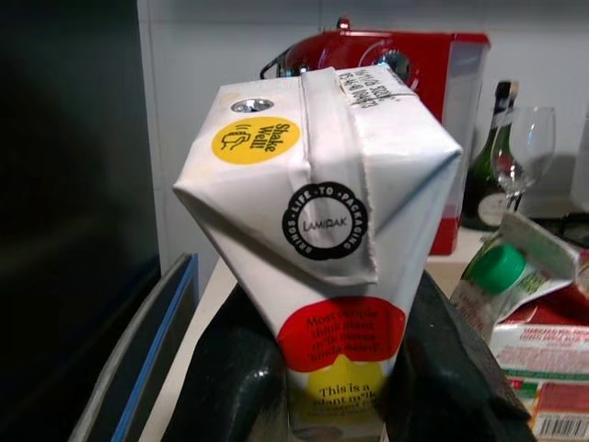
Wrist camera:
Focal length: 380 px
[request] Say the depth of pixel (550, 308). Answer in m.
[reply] About 0.189 m
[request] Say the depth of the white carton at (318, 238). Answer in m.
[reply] About 0.056 m
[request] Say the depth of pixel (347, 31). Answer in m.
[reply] About 0.419 m
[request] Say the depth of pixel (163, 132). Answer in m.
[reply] About 0.633 m
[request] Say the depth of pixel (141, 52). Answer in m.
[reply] About 0.587 m
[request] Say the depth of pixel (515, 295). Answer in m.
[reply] About 0.191 m
